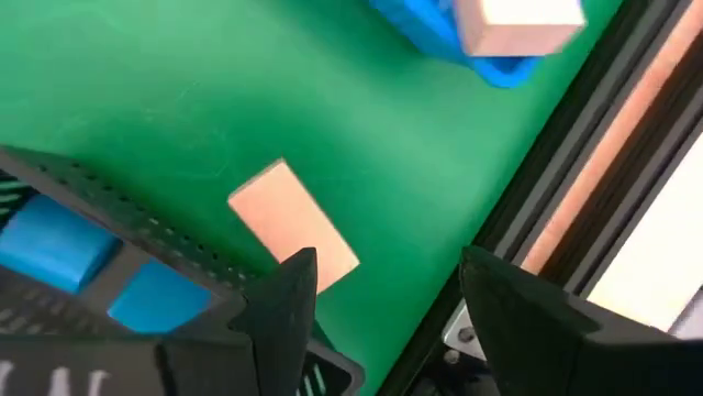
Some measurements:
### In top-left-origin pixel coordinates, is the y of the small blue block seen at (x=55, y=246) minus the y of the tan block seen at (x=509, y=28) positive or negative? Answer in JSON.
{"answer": "positive"}

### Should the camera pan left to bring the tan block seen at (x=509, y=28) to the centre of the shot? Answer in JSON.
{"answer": "no"}

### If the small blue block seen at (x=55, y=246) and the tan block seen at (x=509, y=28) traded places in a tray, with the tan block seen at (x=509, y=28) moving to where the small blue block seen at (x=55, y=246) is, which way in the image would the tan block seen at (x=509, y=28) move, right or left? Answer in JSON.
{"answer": "left"}

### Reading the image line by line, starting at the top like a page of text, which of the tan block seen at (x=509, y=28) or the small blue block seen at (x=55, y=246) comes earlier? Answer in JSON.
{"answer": "the tan block"}

